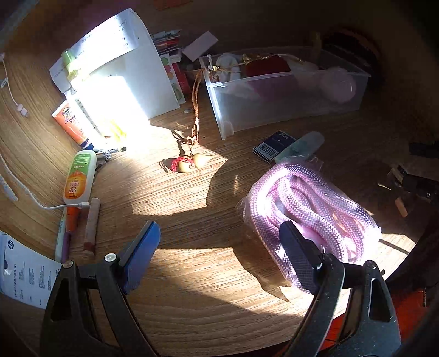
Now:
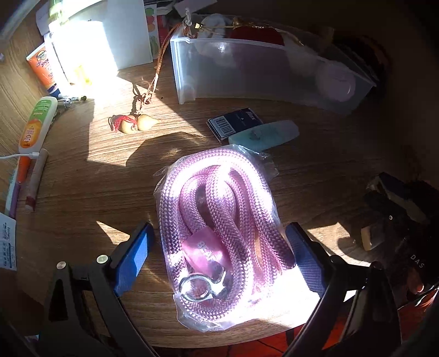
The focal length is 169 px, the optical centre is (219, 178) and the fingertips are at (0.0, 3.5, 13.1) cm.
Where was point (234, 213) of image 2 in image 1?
[310, 208]
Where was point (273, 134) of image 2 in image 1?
[306, 146]
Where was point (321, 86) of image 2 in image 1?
[328, 94]
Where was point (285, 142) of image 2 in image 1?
[316, 150]
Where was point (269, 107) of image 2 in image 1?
[295, 125]
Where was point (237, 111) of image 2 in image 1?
[272, 135]
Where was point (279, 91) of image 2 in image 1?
[298, 108]
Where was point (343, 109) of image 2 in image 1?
[352, 106]
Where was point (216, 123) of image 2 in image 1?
[261, 149]
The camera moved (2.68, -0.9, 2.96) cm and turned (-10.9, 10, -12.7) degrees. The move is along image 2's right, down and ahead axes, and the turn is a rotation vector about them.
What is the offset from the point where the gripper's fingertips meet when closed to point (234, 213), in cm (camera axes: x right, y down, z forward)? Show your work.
In image 1: (310, 208)
Lens distortion: too large to triangulate
Estimated depth ≈ 10.4 cm
Right of the camera = (x − centre x) × depth / focal length = (234 − 219) × 10.4 / 169 = 0.9 cm
Down from the camera = (y − centre y) × depth / focal length = (213 − 178) × 10.4 / 169 = 2.2 cm
From the fingertips = (right, down, depth) − fingertips = (0.9, 2.2, 10.4) − (0.0, 3.5, 13.1) = (0.9, -1.3, -2.7) cm
Would the fingertips close on that exact spot? no
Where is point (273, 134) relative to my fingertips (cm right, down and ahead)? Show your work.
In image 1: (306, 146)
Lens distortion: too large to triangulate
Estimated depth ≈ 14.1 cm
Right of the camera ≈ 4.9 cm
Down from the camera ≈ -3.9 cm
From the fingertips = (right, down, depth) − fingertips = (4.9, -3.9, 14.1) − (0.0, 3.5, 13.1) = (4.9, -7.4, 1.0) cm
Would the fingertips close on that exact spot? no
